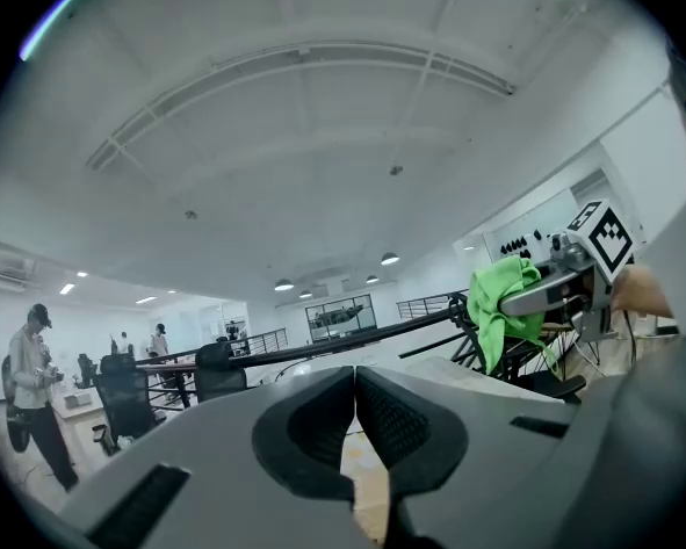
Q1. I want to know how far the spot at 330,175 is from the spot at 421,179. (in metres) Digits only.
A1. 1.77

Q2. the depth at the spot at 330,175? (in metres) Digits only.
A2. 2.75

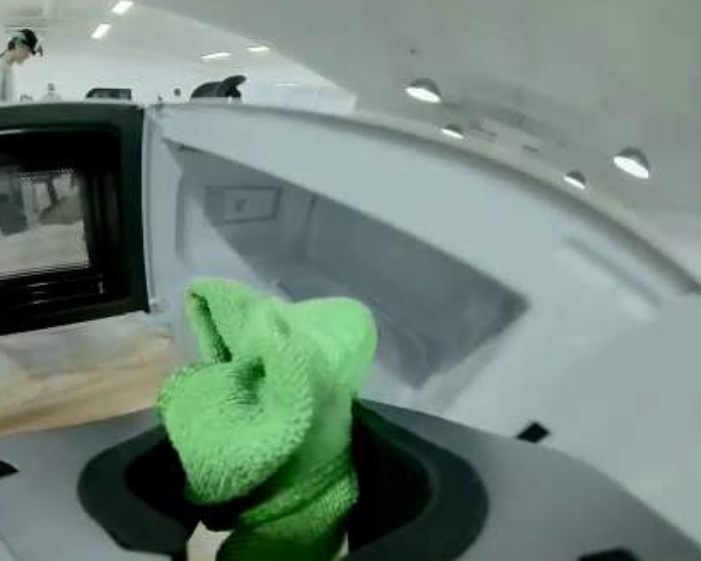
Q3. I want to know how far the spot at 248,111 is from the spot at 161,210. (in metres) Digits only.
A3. 0.16

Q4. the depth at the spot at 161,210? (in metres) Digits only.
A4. 0.20

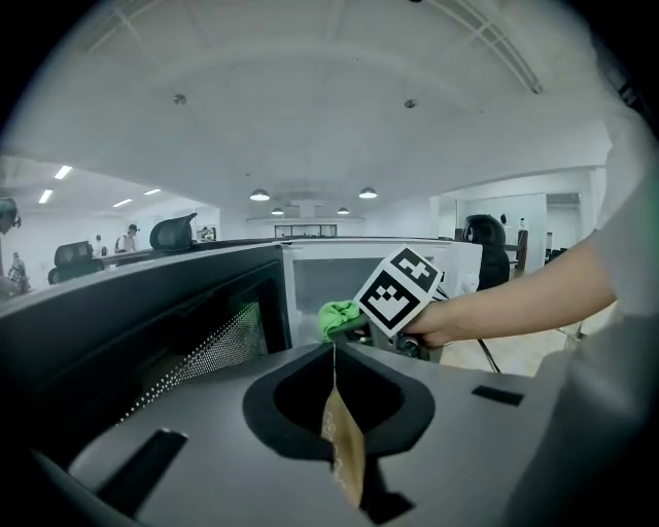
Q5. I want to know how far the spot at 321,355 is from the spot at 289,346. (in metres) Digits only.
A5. 0.20

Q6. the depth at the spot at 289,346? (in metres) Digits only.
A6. 0.25

